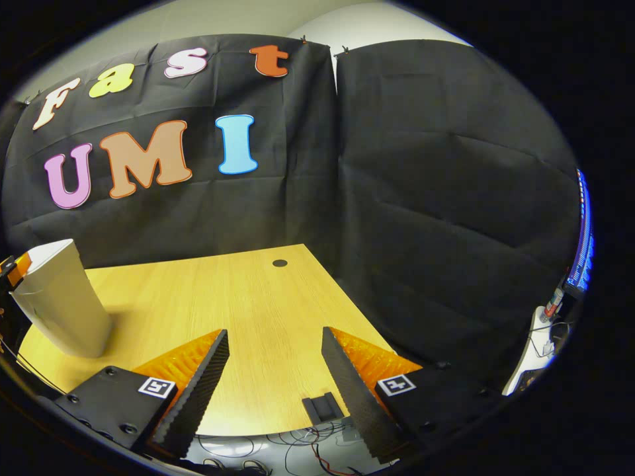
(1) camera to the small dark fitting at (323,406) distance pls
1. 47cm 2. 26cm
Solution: 2
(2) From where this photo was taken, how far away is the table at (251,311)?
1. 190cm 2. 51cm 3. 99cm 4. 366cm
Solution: 2
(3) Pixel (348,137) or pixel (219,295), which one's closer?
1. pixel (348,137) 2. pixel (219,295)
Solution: 2
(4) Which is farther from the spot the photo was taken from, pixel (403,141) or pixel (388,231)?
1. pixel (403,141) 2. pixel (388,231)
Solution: 2
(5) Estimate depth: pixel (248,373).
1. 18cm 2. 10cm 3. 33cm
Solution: 3
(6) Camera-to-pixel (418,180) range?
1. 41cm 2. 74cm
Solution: 2
